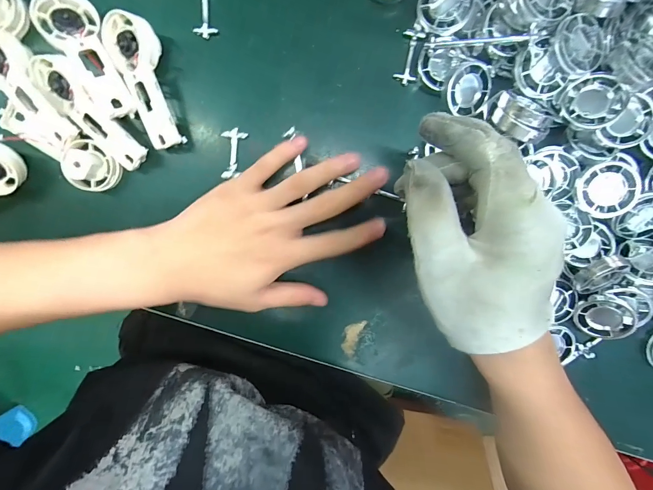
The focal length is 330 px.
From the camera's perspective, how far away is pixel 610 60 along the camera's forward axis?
228 millimetres

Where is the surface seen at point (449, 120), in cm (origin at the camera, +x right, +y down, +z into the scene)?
(6.1, -6.2, 16.1)

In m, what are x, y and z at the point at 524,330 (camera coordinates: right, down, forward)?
(0.105, 0.045, 0.174)

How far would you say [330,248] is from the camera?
251 mm

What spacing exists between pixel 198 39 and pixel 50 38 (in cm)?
9.9

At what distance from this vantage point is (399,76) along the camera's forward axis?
253mm

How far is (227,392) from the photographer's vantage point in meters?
0.25

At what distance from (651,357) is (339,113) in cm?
33.9

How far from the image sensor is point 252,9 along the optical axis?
252mm

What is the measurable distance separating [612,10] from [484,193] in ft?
0.61

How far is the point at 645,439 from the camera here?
46.9 centimetres

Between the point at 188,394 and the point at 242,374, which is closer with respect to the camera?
the point at 188,394

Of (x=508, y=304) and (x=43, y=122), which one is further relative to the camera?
(x=43, y=122)

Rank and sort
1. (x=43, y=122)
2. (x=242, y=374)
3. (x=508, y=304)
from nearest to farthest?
(x=508, y=304) < (x=43, y=122) < (x=242, y=374)

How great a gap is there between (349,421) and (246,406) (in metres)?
0.18

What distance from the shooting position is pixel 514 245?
0.489 ft

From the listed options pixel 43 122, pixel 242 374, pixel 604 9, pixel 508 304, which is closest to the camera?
pixel 508 304

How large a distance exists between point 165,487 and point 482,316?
0.23 m

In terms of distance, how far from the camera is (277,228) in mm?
238

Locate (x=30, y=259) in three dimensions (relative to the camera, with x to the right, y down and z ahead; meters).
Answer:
(-0.193, 0.009, 0.213)

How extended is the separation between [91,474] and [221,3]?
1.151 ft

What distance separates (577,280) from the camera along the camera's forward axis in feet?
0.84

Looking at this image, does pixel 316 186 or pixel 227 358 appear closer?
pixel 316 186
